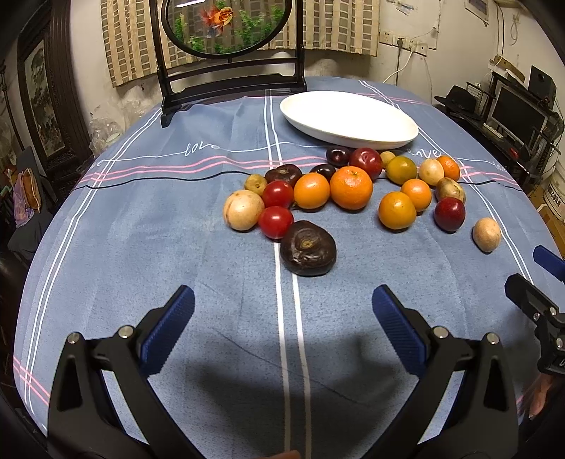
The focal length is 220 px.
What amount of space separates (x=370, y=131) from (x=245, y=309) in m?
0.350

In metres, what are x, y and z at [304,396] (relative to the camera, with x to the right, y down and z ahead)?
(0.014, 0.112, 0.108)

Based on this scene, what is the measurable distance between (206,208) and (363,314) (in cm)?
18.6

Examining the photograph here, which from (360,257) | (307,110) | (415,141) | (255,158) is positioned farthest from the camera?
(307,110)

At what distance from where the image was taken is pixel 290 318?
0.488 ft

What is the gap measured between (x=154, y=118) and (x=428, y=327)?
0.617 metres

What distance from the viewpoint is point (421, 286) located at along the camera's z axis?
0.513 ft

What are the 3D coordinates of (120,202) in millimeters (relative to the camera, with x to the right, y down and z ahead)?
(-223, -30, 237)

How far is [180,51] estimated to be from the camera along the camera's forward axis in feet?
2.369

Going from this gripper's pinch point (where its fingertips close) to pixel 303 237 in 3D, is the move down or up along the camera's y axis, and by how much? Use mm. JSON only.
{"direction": "up", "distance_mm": 24}

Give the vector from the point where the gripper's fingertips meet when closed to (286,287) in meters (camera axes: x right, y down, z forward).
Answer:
(0.003, 0.015, 0.035)

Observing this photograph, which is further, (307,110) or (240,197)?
(307,110)

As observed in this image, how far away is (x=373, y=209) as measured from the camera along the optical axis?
223 millimetres

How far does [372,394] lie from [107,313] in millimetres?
229

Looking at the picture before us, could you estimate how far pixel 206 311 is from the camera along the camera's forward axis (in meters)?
0.151

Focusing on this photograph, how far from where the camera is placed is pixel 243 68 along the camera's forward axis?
92.1 cm

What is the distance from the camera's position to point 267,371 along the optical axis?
0.397 feet

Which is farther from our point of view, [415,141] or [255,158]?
[415,141]

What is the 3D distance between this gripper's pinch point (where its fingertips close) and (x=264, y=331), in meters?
0.045

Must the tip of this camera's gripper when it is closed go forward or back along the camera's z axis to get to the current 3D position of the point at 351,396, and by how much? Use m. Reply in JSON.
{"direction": "back", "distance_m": 0.026}

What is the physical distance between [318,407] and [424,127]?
0.503 m

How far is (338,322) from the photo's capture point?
0.145 m

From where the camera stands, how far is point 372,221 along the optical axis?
0.213 meters

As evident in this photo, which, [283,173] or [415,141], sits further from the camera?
[415,141]

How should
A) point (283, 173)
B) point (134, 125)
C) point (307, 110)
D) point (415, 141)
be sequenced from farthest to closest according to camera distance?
point (134, 125) > point (307, 110) > point (415, 141) > point (283, 173)

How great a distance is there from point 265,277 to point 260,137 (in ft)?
0.773

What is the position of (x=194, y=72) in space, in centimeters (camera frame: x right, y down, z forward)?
(-21.1, -36.5, 40.0)
